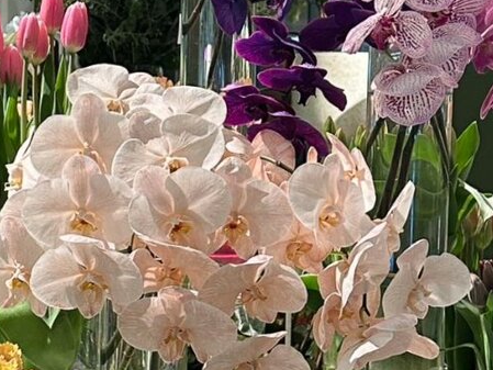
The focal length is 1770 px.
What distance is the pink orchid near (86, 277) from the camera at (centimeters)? About 149.1 cm.
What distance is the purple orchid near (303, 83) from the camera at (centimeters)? About 162.5 cm.
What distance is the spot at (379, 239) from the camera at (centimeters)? About 154.1 cm.
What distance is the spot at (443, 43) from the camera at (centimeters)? About 160.8 cm.
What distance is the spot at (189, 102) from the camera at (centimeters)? About 154.1 cm.
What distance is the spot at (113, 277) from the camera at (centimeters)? About 147.0 cm.
